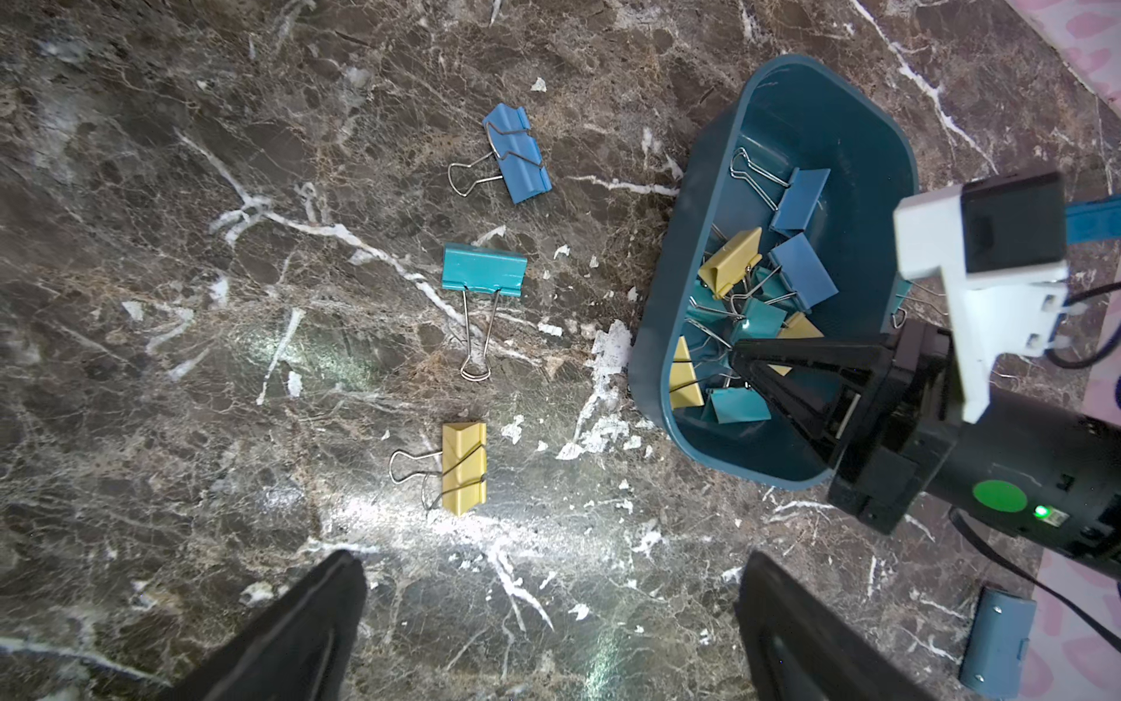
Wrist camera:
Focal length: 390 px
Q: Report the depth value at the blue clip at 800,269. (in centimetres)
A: 29.7 centimetres.
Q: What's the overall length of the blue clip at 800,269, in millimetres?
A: 50 millimetres.
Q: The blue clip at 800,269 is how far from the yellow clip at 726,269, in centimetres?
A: 6.5 centimetres.
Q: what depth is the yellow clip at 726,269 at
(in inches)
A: 11.1 inches.
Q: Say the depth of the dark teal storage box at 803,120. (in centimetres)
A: 28.1 centimetres.
